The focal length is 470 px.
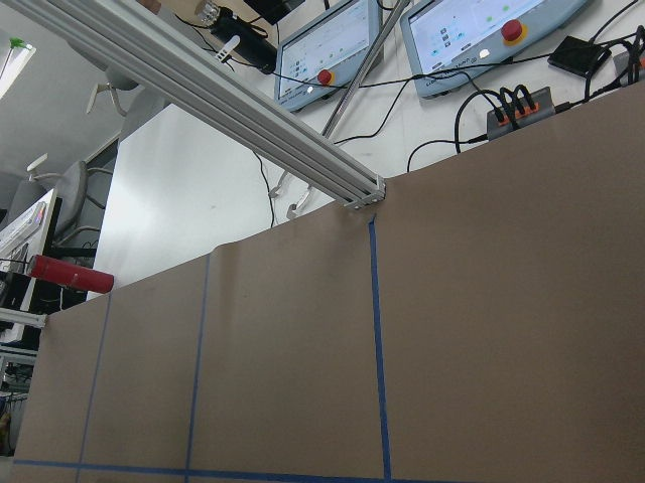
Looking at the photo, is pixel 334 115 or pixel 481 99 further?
pixel 334 115

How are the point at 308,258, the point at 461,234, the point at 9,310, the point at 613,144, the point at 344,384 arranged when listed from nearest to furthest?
the point at 613,144
the point at 461,234
the point at 344,384
the point at 308,258
the point at 9,310

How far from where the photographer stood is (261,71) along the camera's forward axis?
1.21 metres

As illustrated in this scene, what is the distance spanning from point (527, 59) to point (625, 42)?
0.16m

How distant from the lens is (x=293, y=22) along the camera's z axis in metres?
1.19

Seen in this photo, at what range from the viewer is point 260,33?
115.0 cm

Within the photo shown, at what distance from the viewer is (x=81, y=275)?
4.434 feet

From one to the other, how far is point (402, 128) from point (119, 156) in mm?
1250

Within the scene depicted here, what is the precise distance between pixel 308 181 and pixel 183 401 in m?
0.49

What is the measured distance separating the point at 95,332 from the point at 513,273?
1.03 meters

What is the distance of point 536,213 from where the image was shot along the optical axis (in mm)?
530

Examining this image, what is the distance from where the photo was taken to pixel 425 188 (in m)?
0.64

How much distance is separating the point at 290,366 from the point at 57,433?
789 millimetres

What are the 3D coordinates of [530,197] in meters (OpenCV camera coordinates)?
(0.240, -0.049, 0.540)

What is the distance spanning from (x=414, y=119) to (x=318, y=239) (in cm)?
28.8

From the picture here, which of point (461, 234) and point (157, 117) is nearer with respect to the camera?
point (461, 234)

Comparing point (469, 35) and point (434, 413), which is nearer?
point (434, 413)

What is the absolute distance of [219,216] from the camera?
1154mm

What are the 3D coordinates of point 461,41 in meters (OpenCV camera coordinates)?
(0.230, -0.332, 0.779)

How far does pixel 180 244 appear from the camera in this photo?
1233 millimetres

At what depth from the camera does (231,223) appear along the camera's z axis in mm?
1108

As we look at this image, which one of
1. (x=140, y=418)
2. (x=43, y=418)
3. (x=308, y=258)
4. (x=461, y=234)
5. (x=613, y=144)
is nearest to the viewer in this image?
(x=613, y=144)

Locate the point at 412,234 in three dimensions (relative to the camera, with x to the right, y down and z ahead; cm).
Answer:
(12.1, -0.7, 63.2)
